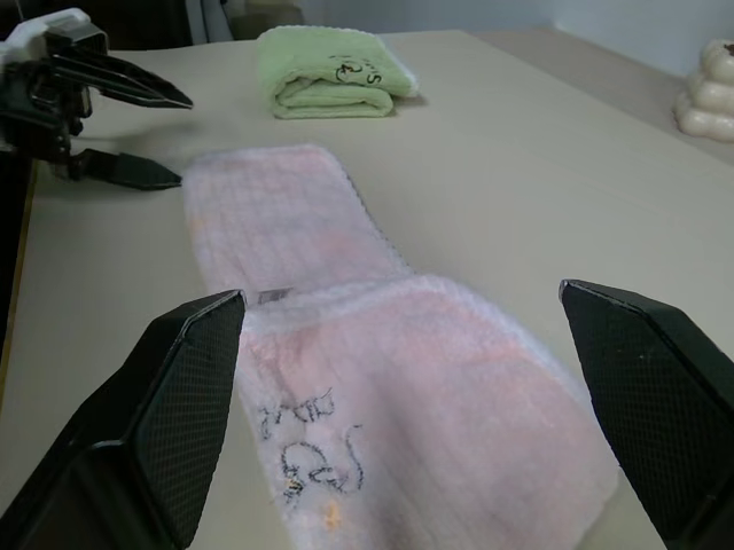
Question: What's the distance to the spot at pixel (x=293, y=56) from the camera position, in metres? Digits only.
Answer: 0.440

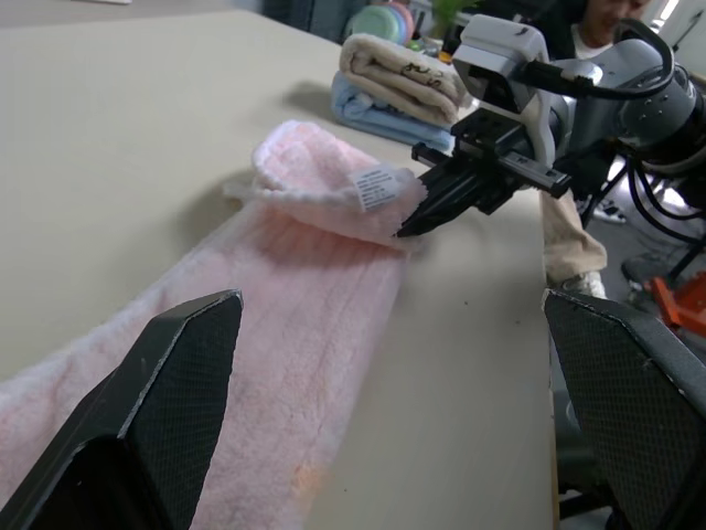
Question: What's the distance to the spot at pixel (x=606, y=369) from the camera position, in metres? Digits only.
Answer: 0.077

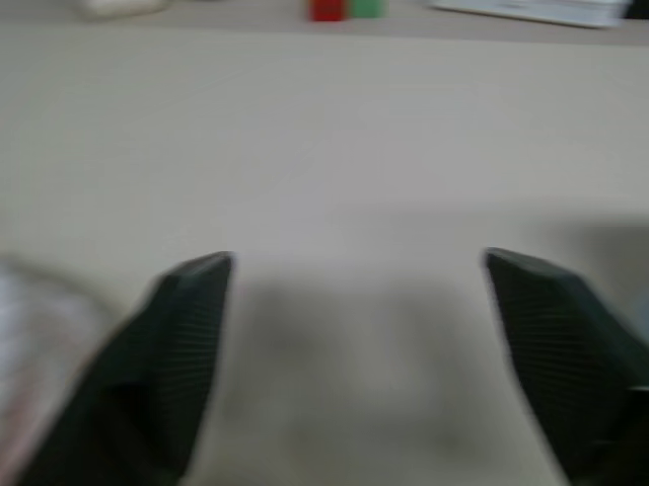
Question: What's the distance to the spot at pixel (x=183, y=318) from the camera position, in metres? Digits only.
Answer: 0.070

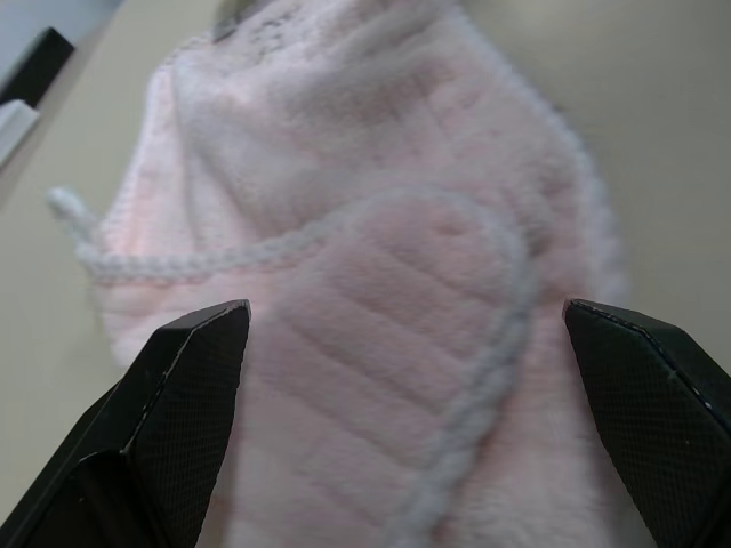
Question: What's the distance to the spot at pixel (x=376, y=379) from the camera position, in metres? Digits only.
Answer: 0.095

